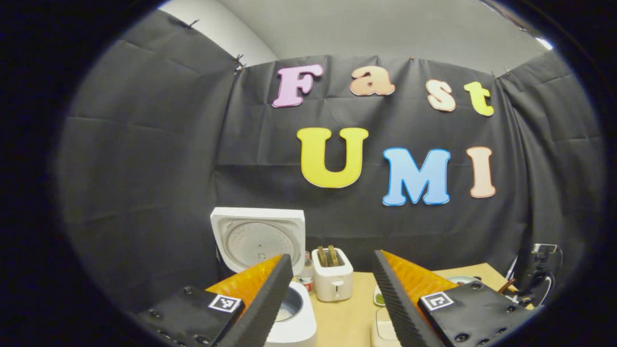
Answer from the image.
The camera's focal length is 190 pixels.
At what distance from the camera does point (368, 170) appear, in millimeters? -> 883 mm.
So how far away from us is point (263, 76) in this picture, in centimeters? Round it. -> 113 cm.
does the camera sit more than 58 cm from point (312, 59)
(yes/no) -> Yes.
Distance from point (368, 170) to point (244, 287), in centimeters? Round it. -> 87 cm.
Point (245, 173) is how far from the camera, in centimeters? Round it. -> 105 cm.
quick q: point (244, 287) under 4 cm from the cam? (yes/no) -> No.
